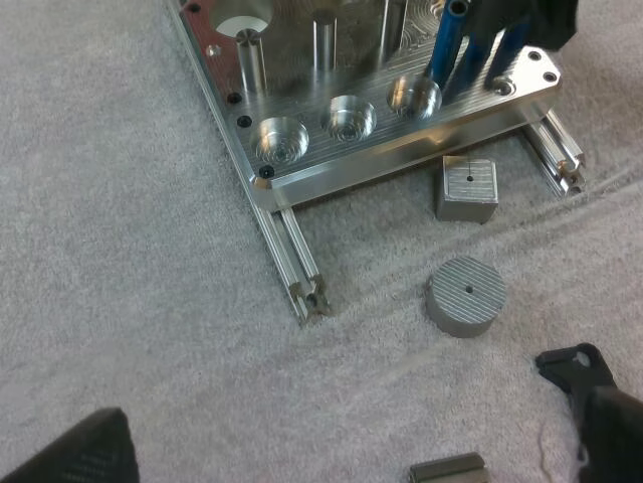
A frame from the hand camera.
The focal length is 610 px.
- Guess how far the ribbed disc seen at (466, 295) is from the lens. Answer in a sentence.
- The depth is 16.0 inches.
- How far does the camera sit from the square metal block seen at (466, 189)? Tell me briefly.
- Depth: 17.4 inches.
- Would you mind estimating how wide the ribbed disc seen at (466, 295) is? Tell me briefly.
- roughly 2.0 inches
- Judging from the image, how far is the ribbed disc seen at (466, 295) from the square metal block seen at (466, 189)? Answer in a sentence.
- I get 3.2 inches.
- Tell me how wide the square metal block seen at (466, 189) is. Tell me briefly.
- About 1.7 inches, judging by the image.
